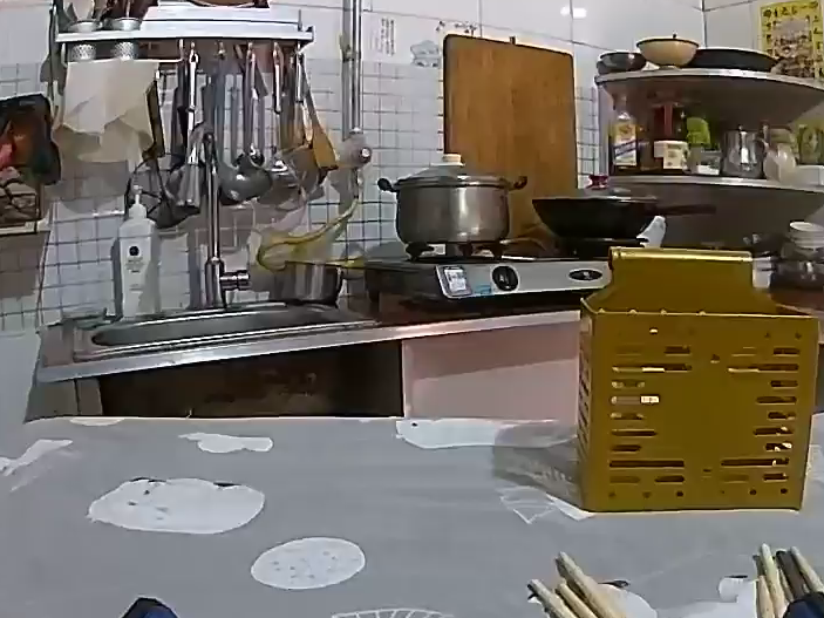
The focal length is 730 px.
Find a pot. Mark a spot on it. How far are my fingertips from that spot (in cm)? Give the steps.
Where the fingertips would meet: at (474, 591), depth ≈ 13.1 cm
Pot: at (453, 208), depth ≈ 145.9 cm
Forward = object depth − fingertip depth = 145.9 − 13.1 = 132.8 cm
Right of the fingertips ≈ -4.7 cm
Down from the fingertips ≈ -43.4 cm
Distance = √(forward² + right² + down²) = √(132.8² + (-4.7)² + (-43.4)²) = 139.8 cm
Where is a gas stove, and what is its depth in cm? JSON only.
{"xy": [511, 271], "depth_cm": 141.4}
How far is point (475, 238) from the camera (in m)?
1.49
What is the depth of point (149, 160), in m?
1.42
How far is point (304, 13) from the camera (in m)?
1.55
